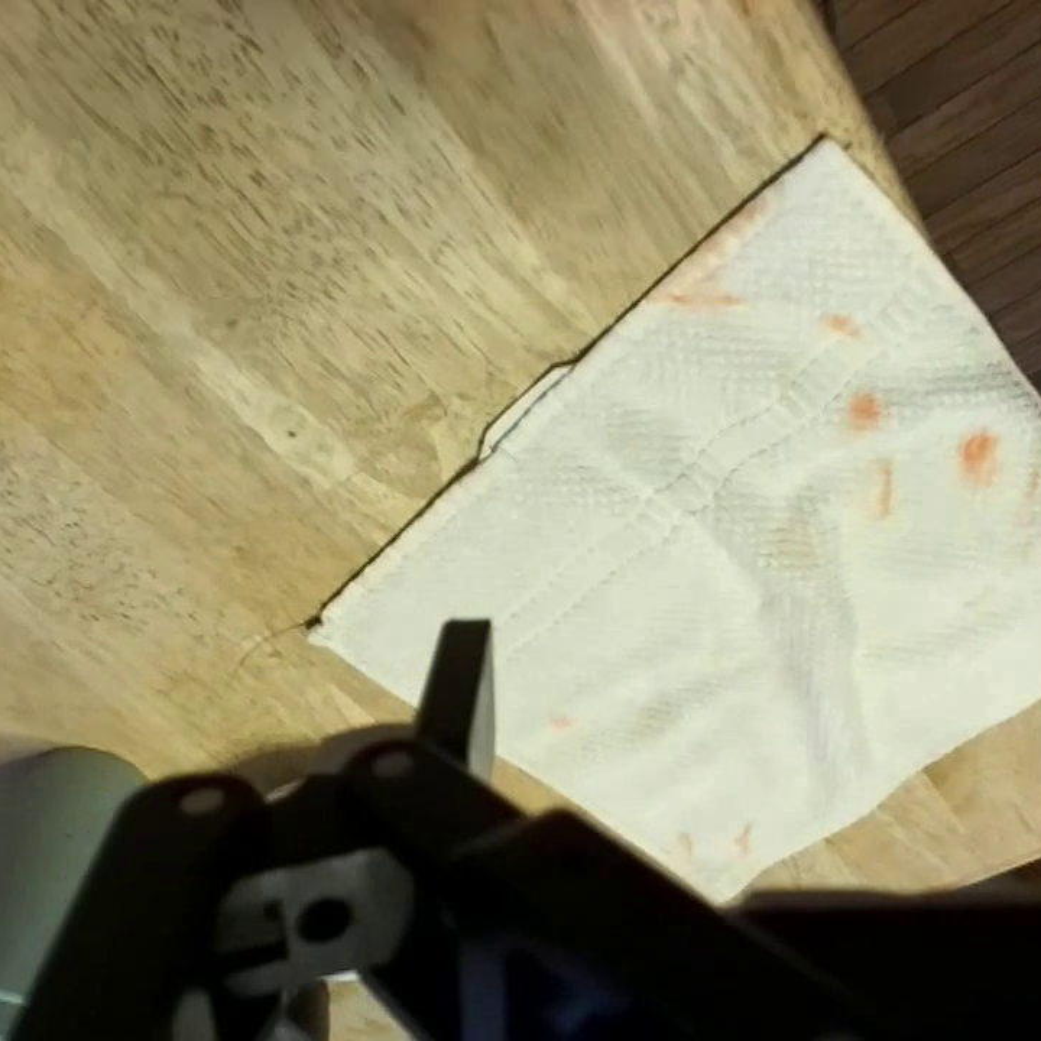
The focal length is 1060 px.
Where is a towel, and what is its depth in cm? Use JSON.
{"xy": [778, 537], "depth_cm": 42.2}
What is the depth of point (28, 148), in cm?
33.3
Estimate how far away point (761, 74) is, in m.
0.327
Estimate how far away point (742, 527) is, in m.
0.419
